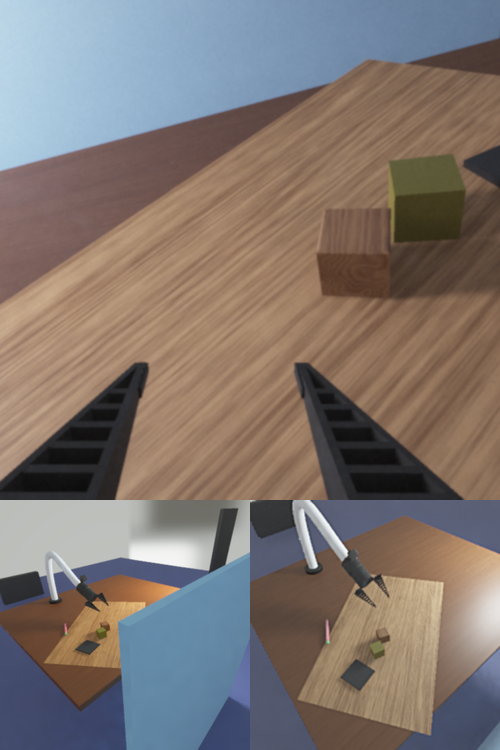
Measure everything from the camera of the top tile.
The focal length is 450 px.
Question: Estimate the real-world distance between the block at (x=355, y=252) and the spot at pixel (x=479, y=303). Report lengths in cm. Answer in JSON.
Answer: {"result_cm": 7.4}

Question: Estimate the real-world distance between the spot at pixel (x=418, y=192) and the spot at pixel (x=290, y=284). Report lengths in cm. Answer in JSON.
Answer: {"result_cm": 9.4}

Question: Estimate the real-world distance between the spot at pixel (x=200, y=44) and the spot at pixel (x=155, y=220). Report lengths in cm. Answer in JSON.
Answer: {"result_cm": 40.4}

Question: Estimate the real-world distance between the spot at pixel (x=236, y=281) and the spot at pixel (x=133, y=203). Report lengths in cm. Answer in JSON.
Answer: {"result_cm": 15.2}

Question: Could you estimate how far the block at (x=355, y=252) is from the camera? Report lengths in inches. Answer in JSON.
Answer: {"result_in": 9.9}

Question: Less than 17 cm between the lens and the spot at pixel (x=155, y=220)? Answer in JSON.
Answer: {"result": false}

